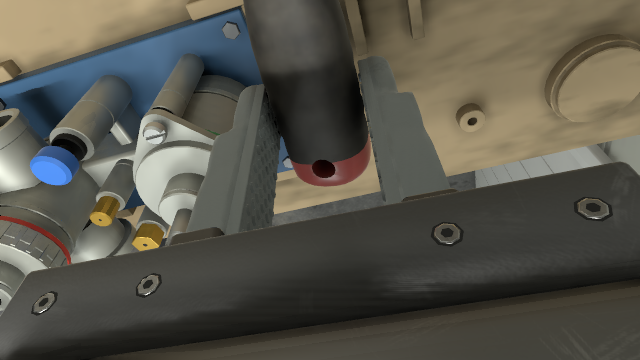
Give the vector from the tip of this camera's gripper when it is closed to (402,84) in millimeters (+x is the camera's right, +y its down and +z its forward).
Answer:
(50, -24, 82)

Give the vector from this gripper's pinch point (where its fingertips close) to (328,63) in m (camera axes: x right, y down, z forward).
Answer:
(0.004, -0.004, -0.027)

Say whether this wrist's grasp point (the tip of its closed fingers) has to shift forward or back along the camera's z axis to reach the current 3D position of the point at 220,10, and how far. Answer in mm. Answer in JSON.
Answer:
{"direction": "forward", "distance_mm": 43}

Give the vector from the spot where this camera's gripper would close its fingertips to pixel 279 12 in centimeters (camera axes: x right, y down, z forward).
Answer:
(-1.1, -1.6, -3.5)

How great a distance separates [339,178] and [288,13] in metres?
0.061

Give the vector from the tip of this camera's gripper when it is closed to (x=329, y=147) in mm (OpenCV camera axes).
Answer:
(4, 21, -10)

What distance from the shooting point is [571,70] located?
0.214 metres

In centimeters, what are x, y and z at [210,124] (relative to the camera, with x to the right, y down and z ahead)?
(-4.9, -2.5, 17.5)

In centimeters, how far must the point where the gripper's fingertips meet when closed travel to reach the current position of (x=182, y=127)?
5.9

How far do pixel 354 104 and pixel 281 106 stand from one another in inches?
0.99

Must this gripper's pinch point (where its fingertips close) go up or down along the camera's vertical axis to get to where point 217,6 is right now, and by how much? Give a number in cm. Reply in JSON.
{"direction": "up", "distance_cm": 5.2}

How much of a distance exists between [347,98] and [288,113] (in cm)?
2.1

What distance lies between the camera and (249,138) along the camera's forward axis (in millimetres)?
119

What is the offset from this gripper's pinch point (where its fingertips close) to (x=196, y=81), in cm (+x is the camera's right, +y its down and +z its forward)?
(-6.1, -1.6, 4.5)

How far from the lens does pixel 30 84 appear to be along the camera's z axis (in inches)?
8.45

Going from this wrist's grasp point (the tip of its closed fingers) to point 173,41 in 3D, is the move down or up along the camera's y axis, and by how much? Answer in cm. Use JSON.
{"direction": "up", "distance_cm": 3.8}

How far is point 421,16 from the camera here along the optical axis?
0.197 meters

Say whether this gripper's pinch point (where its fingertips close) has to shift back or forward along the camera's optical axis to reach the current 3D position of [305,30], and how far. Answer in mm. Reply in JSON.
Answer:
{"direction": "back", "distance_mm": 34}

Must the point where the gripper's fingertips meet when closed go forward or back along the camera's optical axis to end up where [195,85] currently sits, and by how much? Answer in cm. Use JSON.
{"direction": "forward", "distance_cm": 4.4}

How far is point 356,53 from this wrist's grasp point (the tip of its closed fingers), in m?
0.081
